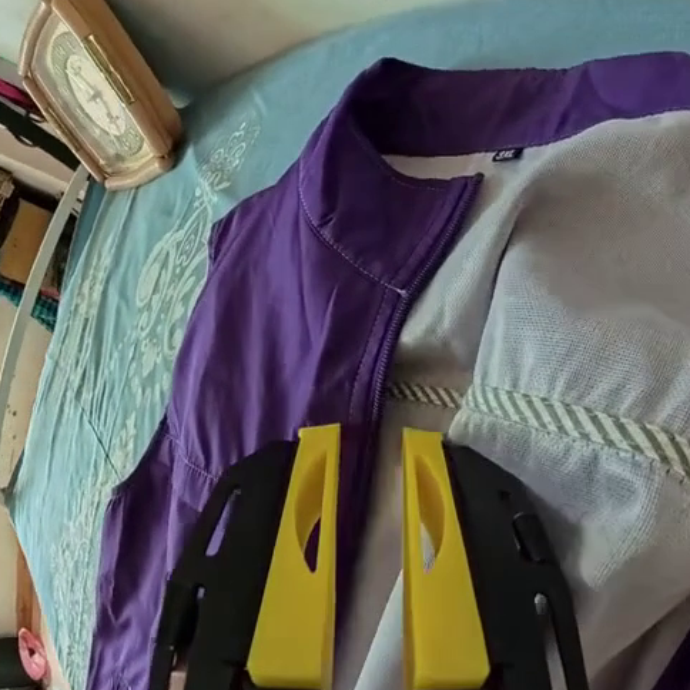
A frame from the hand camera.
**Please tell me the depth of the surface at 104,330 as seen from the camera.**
494 millimeters

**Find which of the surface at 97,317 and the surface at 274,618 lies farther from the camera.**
The surface at 97,317

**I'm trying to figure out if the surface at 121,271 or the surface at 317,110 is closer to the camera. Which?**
The surface at 317,110

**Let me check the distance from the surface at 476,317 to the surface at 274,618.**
116 millimeters

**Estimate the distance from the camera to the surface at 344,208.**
195 millimeters

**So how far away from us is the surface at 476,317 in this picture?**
139 millimeters

